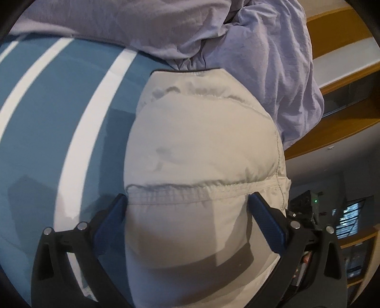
Between the purple pillows near (261, 47) and the folded beige jacket near (202, 152), the one that lies farther from the camera is the purple pillows.
Between the spot at (192, 65) and the spot at (89, 179), the one that lies farther from the camera is the spot at (192, 65).
Between the spot at (93, 116) and the spot at (208, 38), the one that lies farther from the camera is the spot at (208, 38).
Between the spot at (192, 253) and the spot at (191, 110), the one that lies farther from the camera is the spot at (191, 110).
The camera sees the spot at (237, 215) at a depth of 9.9 cm.
Taking depth into account, the purple pillows near (261, 47) and the spot at (191, 110) are 25.9 cm apart.
